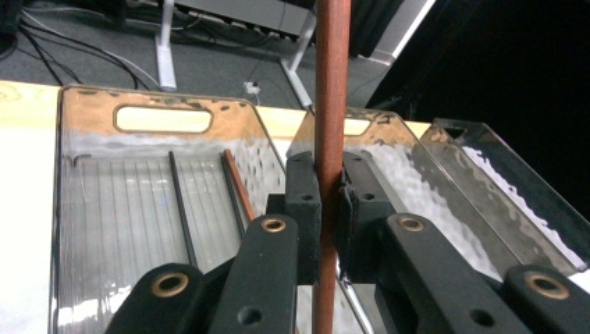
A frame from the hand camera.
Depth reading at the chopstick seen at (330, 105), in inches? 3 inches
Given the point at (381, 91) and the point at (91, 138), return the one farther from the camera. The point at (381, 91)
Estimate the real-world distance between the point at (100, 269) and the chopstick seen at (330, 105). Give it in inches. 9 inches
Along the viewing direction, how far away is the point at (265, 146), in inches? 11 inches
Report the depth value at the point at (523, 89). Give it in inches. 44 inches
